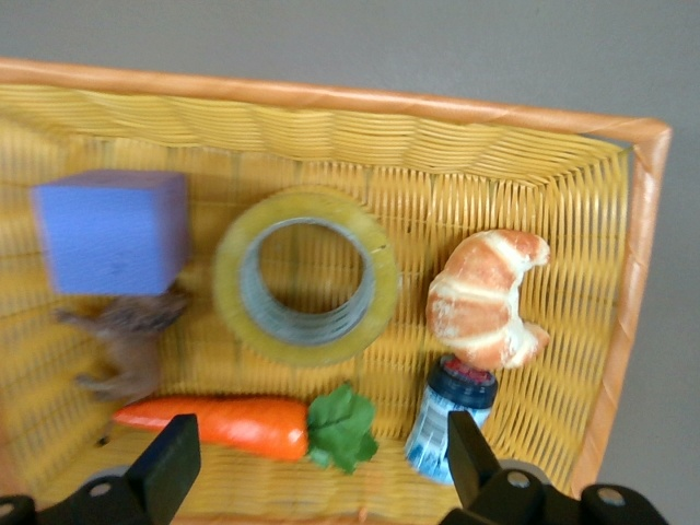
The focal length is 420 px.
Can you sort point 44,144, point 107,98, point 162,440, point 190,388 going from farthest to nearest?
point 190,388 → point 44,144 → point 107,98 → point 162,440

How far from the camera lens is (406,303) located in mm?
312

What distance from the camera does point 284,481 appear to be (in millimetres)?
308

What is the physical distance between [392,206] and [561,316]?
5.52 inches

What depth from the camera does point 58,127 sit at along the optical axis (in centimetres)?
25.3

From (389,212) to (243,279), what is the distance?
108 millimetres

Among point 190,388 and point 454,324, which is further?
point 190,388

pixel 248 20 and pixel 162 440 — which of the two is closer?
pixel 162 440

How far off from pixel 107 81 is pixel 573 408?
342 mm

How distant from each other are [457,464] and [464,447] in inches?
0.51

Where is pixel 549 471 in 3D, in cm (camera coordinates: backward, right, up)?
(-30.9, 14.5, -15.3)

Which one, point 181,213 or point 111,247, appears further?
point 181,213

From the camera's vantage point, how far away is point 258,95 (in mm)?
209

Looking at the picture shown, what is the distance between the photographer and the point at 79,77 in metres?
0.20

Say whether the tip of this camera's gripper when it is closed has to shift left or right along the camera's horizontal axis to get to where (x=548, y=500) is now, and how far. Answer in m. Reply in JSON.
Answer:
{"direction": "right", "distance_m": 0.057}

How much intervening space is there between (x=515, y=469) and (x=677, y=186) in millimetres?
283

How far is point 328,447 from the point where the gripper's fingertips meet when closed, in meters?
0.16

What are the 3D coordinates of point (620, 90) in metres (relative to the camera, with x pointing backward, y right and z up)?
(-0.282, 0.181, 0.117)

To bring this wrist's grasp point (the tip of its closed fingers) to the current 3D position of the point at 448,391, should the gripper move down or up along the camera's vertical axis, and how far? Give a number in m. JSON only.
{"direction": "down", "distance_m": 0.027}

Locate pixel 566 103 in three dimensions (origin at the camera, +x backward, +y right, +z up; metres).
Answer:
(-0.284, 0.145, 0.109)

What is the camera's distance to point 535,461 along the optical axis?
1.046ft

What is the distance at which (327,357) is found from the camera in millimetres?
269

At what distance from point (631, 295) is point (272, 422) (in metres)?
0.25

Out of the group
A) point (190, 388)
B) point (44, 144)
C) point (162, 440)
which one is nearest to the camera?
point (162, 440)

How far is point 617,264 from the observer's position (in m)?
0.25

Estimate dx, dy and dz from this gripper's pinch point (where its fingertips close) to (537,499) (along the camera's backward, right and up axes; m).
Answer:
(0.066, 0.054, 0.005)

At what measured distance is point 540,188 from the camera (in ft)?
0.93
